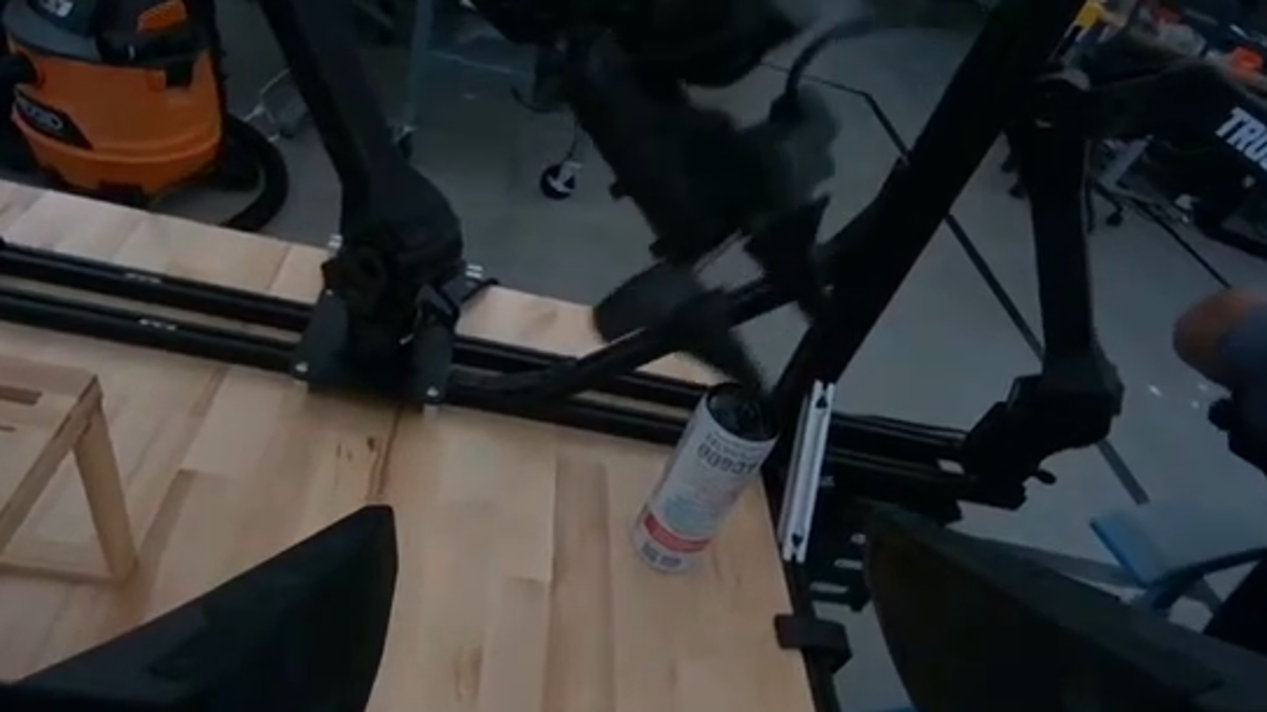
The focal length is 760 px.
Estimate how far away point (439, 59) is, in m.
2.678
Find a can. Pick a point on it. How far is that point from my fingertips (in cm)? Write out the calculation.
Where the fingertips would meet: pixel (649, 550), depth ≈ 11.0 cm
Can: pixel (726, 442), depth ≈ 49.6 cm
Ahead = object depth − fingertip depth = 49.6 − 11.0 = 38.6 cm
Right of the fingertips ≈ 8.7 cm
Down from the fingertips ≈ -0.4 cm
Straight-line distance = √(ahead² + right² + down²) = √(38.6² + 8.7² + (-0.4)²) = 39.6 cm
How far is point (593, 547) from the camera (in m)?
0.594
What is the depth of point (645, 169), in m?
0.406
